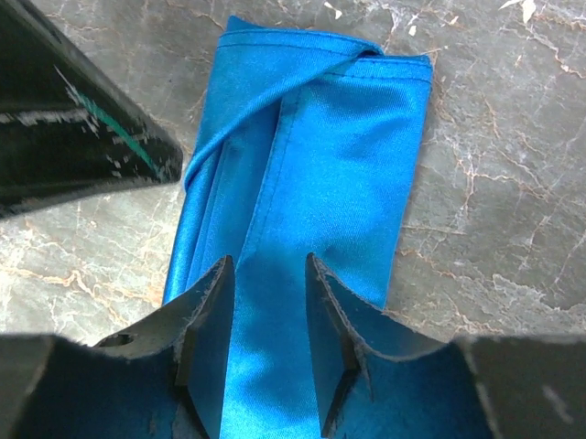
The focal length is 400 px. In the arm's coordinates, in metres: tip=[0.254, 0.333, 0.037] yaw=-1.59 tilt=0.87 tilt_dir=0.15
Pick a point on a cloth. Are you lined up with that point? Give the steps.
Cloth: pixel (298, 178)
Going straight down, the gripper lands at: (279, 257)
Offset right in the image ≈ 0.008 m
Offset up in the image ≈ 0.034 m
Image right, in the arm's axes = (cos(yaw), sin(yaw)) = (cos(-1.59), sin(-1.59)) = (-0.019, -1.000)
Image up, in the arm's axes = (-sin(yaw), cos(yaw)) = (1.000, -0.019)
Move = offset right × image right + offset up × image up = 0.008 × (-0.019, -1.000) + 0.034 × (1.000, -0.019) = (0.034, -0.009) m
New position = tip + move = (0.254, 0.333) + (0.034, -0.009) = (0.288, 0.324) m
Length of the move = √(0.034² + (-0.009)²) = 0.035 m
Lined up (within 0.02 m)? 0.035 ≥ 0.02, so no
